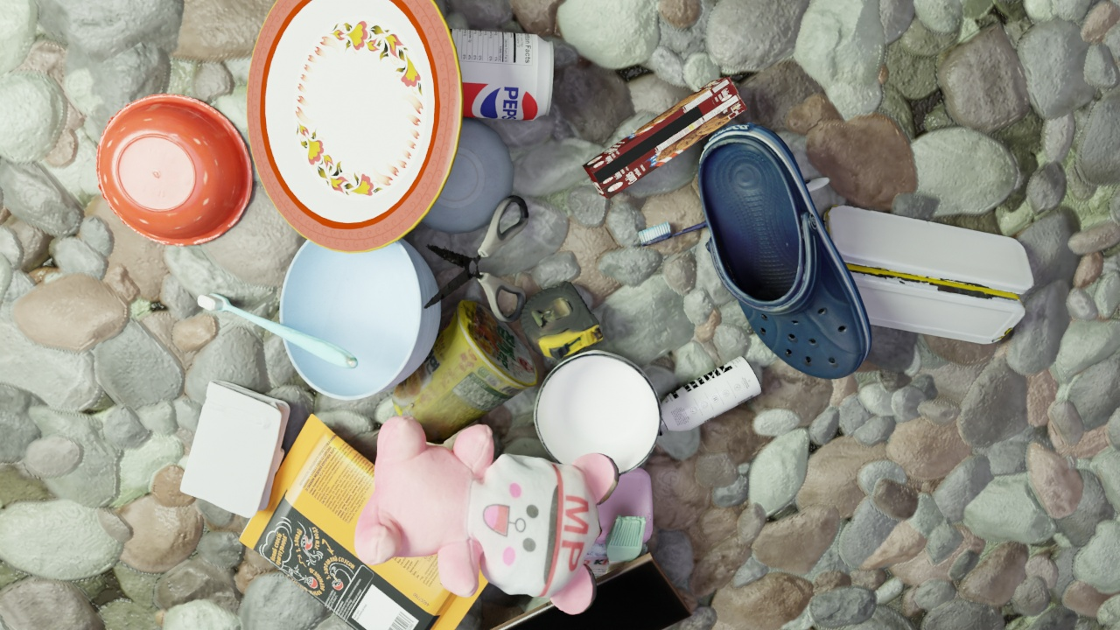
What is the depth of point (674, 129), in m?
0.694
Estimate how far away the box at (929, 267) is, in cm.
78.0
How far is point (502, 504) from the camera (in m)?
0.640
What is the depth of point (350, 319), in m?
0.658
